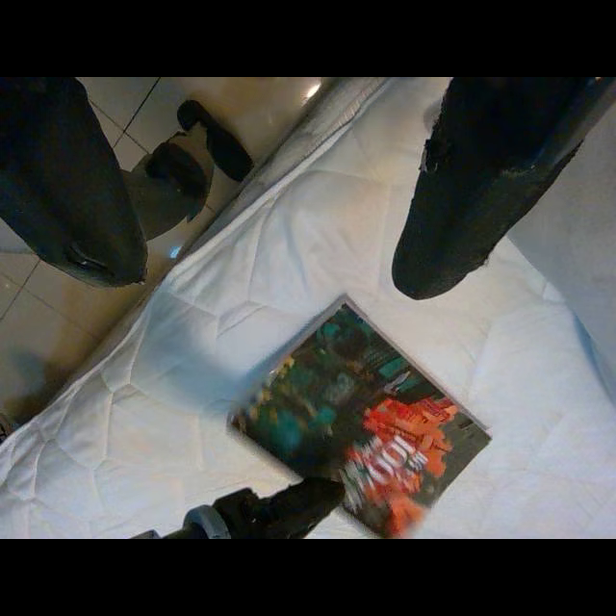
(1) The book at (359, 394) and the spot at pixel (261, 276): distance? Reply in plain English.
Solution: A string stretched from the book at (359, 394) to the spot at pixel (261, 276) would measure 13.8 cm.
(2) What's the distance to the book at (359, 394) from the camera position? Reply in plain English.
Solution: The z-distance from the camera to the book at (359, 394) is 35.1 cm.
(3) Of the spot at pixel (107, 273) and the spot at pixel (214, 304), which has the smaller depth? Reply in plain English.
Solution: Comparing the spot at pixel (107, 273) and the spot at pixel (214, 304), the smaller distance from the camera belongs to the spot at pixel (107, 273).
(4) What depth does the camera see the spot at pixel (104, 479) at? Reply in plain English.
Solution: The range from the camera to the spot at pixel (104, 479) is 51.0 cm.
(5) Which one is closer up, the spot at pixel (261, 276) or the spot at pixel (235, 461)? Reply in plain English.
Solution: In the depth comparison of the spot at pixel (261, 276) and the spot at pixel (235, 461), the closer one is the spot at pixel (261, 276).
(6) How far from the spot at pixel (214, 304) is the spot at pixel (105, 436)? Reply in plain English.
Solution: Taking depth into account, the spot at pixel (105, 436) and the spot at pixel (214, 304) are 25.1 cm apart.
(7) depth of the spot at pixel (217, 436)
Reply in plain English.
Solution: The spot at pixel (217, 436) sits 43.7 cm from the camera.
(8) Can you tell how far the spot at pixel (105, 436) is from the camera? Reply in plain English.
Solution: The image puts the spot at pixel (105, 436) at a depth of 48.7 cm.
